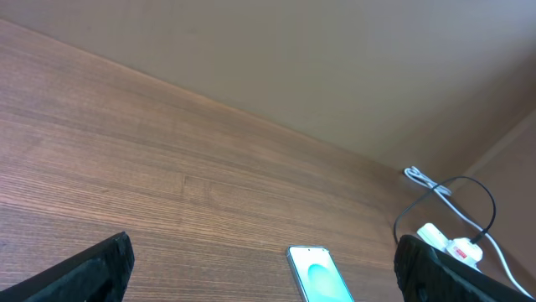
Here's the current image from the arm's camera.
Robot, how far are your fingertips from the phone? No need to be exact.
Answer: 268 mm.
